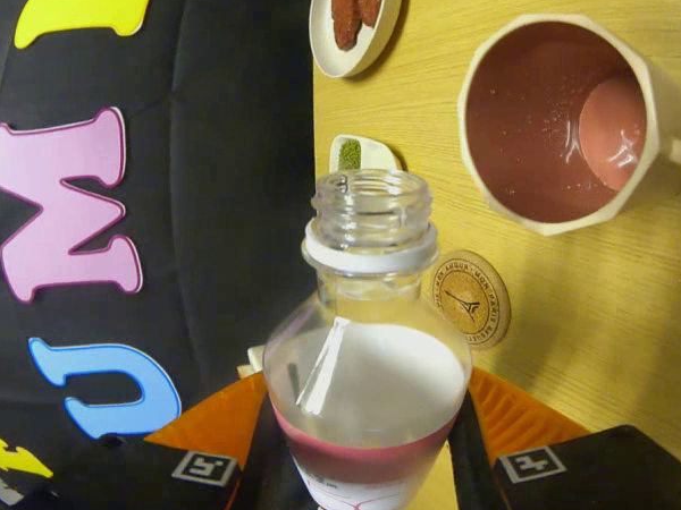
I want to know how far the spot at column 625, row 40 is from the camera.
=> 0.119 metres
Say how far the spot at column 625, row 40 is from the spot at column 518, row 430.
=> 0.215 metres
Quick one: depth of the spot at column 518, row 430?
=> 0.087 metres
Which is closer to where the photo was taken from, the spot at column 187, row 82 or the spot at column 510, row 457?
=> the spot at column 510, row 457
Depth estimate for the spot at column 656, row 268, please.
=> 0.144 metres
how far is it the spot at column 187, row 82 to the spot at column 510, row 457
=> 0.697 metres
